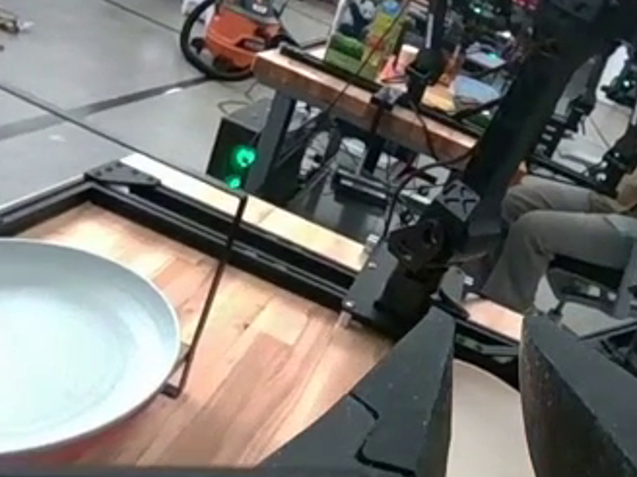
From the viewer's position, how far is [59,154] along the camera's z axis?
282.8 centimetres

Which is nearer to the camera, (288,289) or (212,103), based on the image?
(288,289)

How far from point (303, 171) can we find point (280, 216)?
1857 mm

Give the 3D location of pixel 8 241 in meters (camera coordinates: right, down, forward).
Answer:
(-0.215, 0.002, 0.492)

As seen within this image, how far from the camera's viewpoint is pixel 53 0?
15.381 feet

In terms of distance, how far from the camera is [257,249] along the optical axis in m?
0.754

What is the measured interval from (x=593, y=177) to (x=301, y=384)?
1448mm

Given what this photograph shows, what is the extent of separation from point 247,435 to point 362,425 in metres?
0.471

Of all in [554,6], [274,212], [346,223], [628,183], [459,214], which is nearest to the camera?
[554,6]

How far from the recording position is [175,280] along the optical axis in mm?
666

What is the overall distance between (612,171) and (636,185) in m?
0.119

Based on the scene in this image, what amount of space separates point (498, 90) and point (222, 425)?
1883mm

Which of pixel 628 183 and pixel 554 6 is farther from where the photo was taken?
pixel 628 183

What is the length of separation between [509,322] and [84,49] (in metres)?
3.840

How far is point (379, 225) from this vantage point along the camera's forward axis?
8.935ft

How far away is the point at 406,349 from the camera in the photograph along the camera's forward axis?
88 mm

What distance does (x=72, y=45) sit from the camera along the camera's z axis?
13.279ft

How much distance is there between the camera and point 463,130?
1.719 m

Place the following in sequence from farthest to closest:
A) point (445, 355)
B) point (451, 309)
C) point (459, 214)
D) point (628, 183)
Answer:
point (628, 183) → point (451, 309) → point (459, 214) → point (445, 355)

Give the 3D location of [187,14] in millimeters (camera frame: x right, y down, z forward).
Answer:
(-947, -1674, 4925)

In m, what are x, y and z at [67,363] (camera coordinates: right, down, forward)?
(-0.157, 0.080, 0.436)

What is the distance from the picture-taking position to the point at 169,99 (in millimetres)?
3797

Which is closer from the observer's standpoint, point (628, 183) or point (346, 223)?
point (628, 183)
